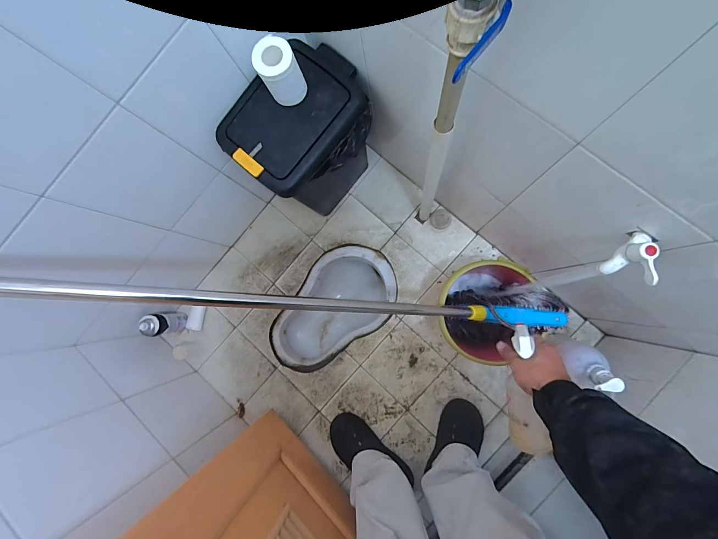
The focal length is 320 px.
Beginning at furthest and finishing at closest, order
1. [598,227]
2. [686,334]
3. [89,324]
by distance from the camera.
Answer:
[89,324] > [686,334] > [598,227]

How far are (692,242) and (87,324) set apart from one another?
125.8 centimetres

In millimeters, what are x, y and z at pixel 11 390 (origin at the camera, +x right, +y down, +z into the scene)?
(-758, 263, 701)

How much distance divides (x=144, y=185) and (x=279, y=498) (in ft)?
2.591

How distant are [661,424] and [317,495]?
31.90 inches

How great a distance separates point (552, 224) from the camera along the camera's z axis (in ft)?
2.161

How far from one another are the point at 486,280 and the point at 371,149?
556 millimetres

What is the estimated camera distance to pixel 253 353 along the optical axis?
107.4 centimetres

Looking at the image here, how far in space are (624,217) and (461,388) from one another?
2.225ft

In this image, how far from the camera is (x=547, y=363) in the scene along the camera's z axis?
51.0 cm

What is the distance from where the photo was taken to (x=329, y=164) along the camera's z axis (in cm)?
71.5

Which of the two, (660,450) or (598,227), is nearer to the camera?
(660,450)

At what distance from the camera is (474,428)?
0.919 m

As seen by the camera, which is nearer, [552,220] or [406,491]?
[552,220]

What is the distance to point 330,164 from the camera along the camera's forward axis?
718 mm

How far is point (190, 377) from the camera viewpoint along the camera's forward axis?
39.90 inches

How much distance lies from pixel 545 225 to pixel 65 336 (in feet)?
3.851

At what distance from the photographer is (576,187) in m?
0.500

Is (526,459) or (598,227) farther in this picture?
(526,459)

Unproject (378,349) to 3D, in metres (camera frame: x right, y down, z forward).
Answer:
(0.062, 0.258, 1.035)

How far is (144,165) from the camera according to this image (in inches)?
26.78

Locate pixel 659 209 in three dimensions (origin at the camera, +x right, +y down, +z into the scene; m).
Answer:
(0.392, -0.078, 0.418)

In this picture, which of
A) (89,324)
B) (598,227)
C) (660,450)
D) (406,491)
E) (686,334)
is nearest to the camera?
(660,450)
